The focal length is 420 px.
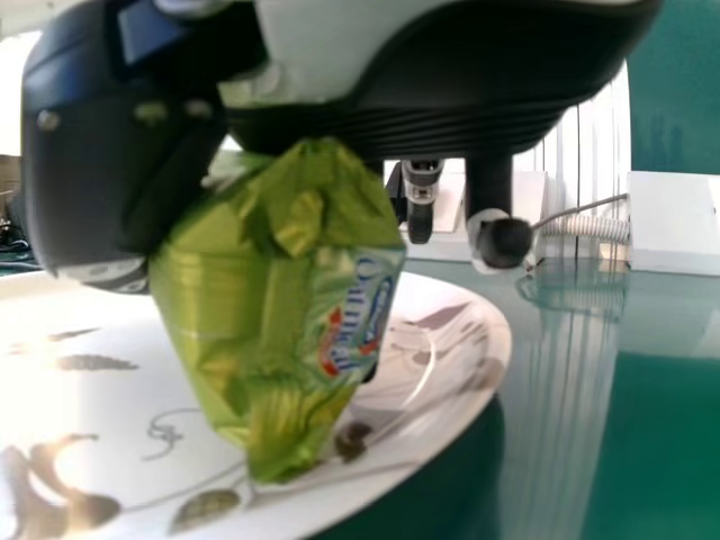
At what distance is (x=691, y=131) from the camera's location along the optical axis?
0.401m

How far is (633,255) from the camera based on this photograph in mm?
366

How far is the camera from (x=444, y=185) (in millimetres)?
504

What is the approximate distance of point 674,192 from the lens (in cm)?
38.3

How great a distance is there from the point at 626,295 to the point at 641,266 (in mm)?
121

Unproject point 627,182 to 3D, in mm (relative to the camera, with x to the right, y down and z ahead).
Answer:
(275, -100, 429)

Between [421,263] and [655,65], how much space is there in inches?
14.69

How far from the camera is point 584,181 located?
1.568 feet

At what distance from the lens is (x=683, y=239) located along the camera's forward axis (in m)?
0.346

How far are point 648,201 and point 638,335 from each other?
283 mm

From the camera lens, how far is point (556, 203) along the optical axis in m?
0.492

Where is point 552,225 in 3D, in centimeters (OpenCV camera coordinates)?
(18.7, -5.0, 44.7)

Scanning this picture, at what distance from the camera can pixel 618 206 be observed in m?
0.449

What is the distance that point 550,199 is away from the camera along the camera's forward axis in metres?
0.484

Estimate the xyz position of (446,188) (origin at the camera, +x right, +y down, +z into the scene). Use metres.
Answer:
(0.074, -0.099, 0.499)
